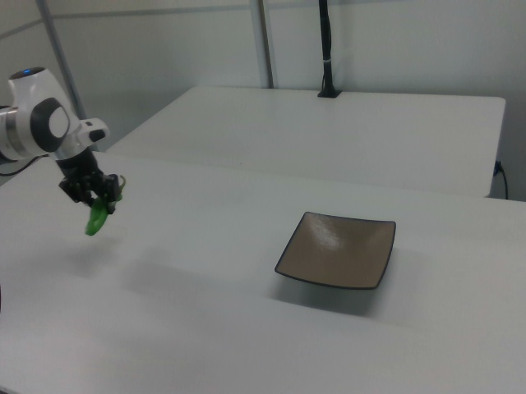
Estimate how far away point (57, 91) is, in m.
0.960
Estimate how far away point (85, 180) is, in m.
1.092
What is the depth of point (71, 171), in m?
1.048
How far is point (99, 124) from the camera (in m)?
1.050
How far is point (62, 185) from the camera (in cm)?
111.6
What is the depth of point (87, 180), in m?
1.090
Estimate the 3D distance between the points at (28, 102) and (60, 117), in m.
0.059
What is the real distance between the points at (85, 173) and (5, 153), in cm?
18.6
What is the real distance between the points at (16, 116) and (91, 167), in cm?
21.3
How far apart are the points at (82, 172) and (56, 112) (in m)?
0.173
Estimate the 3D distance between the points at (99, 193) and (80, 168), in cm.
8.1
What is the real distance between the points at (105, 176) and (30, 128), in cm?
23.6
